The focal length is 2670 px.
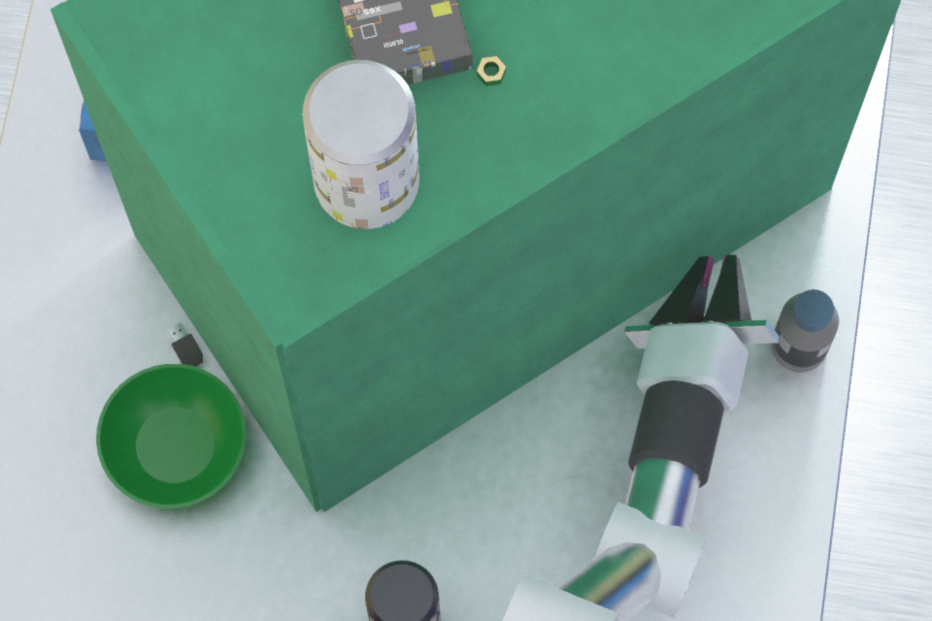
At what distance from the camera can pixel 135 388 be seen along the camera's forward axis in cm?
207.0

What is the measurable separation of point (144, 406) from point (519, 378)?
294mm

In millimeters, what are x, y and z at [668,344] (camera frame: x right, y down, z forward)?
(150, 25, 1973)

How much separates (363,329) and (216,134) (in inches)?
6.12

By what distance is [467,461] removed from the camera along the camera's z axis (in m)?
2.076

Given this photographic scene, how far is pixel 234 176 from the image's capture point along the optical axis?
1676 mm

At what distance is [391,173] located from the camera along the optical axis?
1581 millimetres

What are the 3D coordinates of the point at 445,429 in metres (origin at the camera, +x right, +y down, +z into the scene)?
(-0.016, 0.092, 2.065)

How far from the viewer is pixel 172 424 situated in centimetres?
208.2

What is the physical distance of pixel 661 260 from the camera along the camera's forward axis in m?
2.013

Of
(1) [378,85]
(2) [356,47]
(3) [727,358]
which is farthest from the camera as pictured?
(3) [727,358]

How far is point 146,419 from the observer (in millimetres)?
2083

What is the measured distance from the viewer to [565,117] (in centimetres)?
168.7

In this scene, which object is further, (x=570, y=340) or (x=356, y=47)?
(x=570, y=340)

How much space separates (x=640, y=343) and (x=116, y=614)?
45.1 centimetres

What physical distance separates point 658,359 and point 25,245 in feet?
1.729

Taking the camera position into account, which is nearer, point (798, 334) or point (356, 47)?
point (356, 47)
